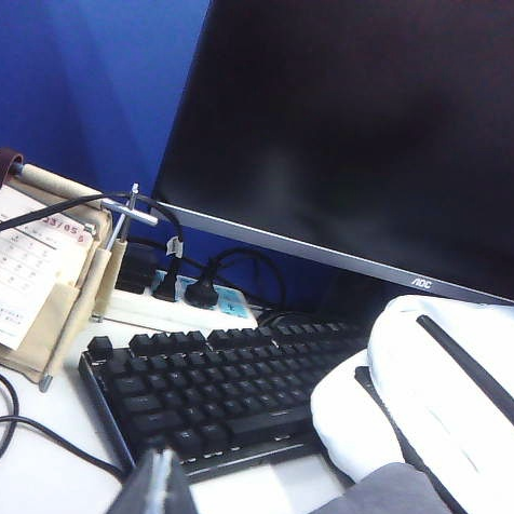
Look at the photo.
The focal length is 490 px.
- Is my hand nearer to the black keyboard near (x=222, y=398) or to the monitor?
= black keyboard
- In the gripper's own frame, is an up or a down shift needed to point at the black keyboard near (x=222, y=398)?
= down
